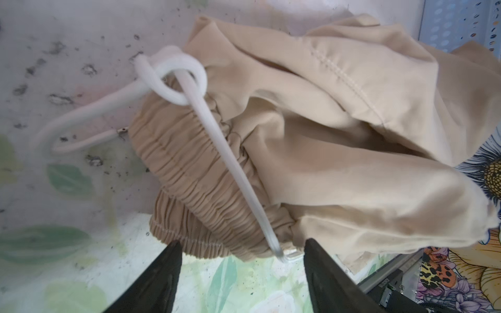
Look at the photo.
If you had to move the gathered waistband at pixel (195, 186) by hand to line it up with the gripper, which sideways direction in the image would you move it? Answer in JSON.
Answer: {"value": "right"}
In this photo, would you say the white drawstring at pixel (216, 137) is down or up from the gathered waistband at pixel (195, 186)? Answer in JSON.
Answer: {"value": "up"}
